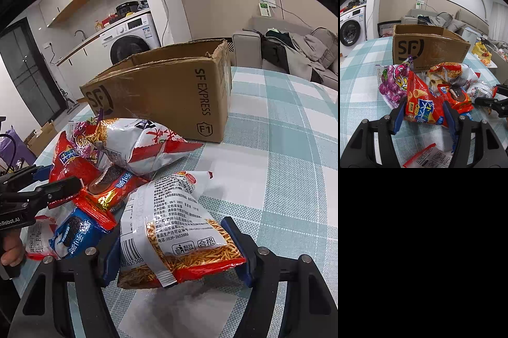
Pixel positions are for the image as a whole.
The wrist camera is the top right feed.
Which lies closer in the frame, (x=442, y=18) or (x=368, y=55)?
(x=368, y=55)

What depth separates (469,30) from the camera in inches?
18.68

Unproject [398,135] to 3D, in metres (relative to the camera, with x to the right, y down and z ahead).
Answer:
(-0.042, 0.087, 0.109)

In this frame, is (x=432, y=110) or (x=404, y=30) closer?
(x=432, y=110)

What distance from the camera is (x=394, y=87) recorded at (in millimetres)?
125

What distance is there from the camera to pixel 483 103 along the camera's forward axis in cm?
12.9

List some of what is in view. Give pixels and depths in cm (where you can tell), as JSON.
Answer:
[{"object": "washing machine", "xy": [350, 32]}, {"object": "red cookie pack", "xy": [456, 95], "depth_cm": 14.2}, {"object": "sofa", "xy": [409, 20], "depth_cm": 80.9}, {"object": "checked tablecloth", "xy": [356, 90]}, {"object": "red crisp bag", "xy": [421, 103], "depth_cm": 9.7}, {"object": "purple grape gummy bag", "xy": [392, 82], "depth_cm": 12.5}]

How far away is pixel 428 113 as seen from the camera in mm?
94

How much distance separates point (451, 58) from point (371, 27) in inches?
55.36

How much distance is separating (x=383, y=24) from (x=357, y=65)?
5.512ft

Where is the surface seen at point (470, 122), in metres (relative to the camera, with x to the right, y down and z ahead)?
(0.047, 0.039, 0.063)

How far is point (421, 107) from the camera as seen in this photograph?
0.095 m

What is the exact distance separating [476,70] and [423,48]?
0.256 meters

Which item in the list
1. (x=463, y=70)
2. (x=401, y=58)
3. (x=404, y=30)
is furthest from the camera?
(x=404, y=30)

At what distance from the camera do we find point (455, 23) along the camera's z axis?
1180 mm

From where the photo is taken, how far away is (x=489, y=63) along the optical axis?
0.510 metres

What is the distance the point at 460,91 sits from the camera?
0.498ft

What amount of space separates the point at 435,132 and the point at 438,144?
0.023 m
